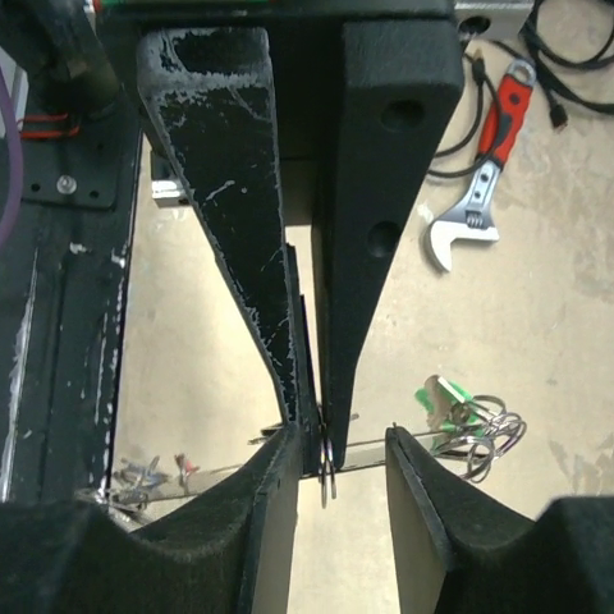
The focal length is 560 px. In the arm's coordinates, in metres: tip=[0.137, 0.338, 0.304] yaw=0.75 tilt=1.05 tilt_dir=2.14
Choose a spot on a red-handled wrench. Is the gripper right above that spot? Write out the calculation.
Red-handled wrench: pixel (466, 223)
Spot straight below the gripper: (339, 412)
Offset right in the image ≈ 0.200 m
Offset up in the image ≈ 0.180 m
Image right, in the arm's axes = (cos(yaw), sin(yaw)) = (cos(0.75), sin(0.75)) = (0.732, 0.682)
Image up, in the arm's axes = (-sin(yaw), cos(yaw)) = (-0.682, 0.732)
Move = offset right × image right + offset up × image up = 0.200 × (0.732, 0.682) + 0.180 × (-0.682, 0.732) = (0.024, 0.268) m
Goal = tip + move = (0.137, 0.338) + (0.024, 0.268) = (0.161, 0.606) m
Length of the move = √(0.024² + 0.268²) = 0.269 m
Lined up (within 0.02 m)? 0.269 ≥ 0.02, so no
